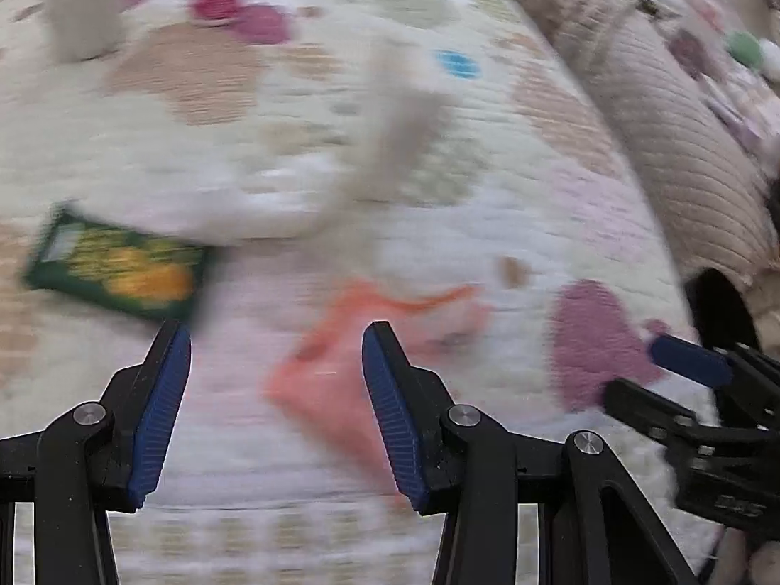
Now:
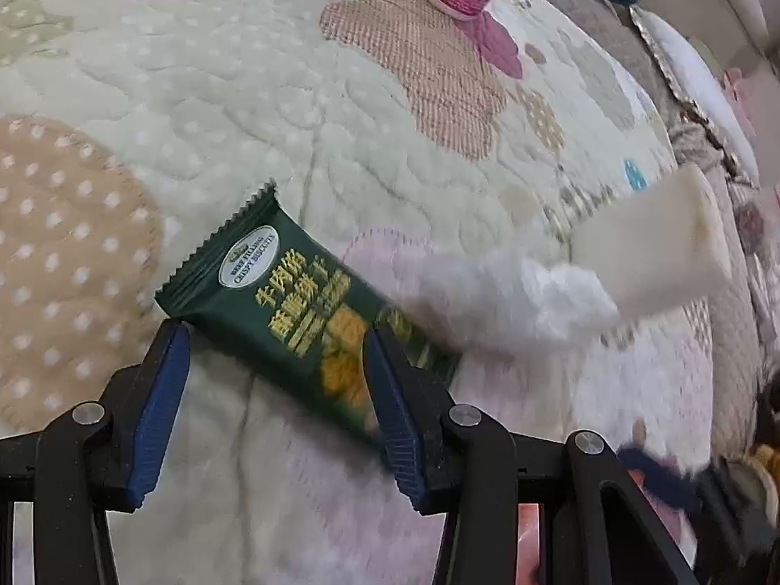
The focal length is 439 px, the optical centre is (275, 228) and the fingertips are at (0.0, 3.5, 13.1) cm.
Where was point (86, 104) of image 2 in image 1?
out of view
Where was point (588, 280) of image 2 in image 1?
[316, 160]
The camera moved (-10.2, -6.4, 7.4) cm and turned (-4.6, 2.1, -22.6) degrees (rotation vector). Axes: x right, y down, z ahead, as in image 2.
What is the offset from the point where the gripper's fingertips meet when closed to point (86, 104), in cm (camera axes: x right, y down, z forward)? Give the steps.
In image 1: out of view, so can't triangulate
Depth by eye ≈ 14.4 cm
Right of the camera ≈ -6.9 cm
Down from the camera ≈ -4.5 cm
Offset = (right, down, depth) − fingertips = (-6.9, -4.5, 14.4) − (0.0, 3.5, 13.1) = (-6.9, -8.0, 1.3) cm
Between the fingers? no
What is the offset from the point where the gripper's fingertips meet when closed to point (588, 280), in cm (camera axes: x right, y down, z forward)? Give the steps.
In image 1: (316, 160)
Lens distortion: too large to triangulate
Depth by eye ≈ 14.1 cm
Right of the camera ≈ 12.5 cm
Down from the camera ≈ 2.0 cm
Offset = (right, down, depth) − fingertips = (12.5, 2.0, 14.1) − (0.0, 3.5, 13.1) = (12.5, -1.5, 1.0) cm
Between the fingers? no
